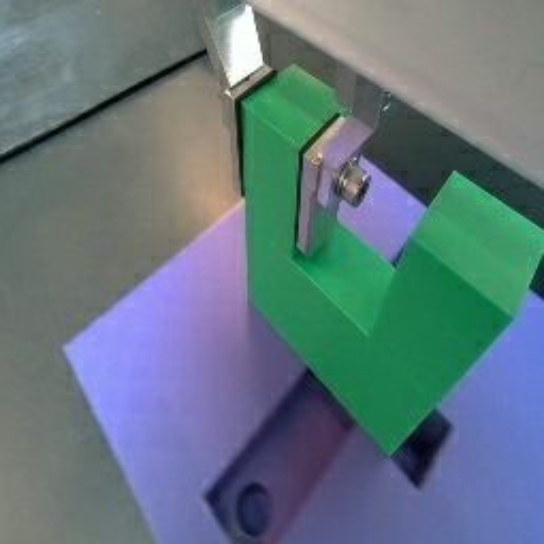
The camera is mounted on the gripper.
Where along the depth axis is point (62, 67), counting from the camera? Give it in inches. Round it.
14 inches
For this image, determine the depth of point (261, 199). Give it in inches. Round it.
6 inches
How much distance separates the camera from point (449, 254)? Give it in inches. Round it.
4 inches
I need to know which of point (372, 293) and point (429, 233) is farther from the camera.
point (372, 293)
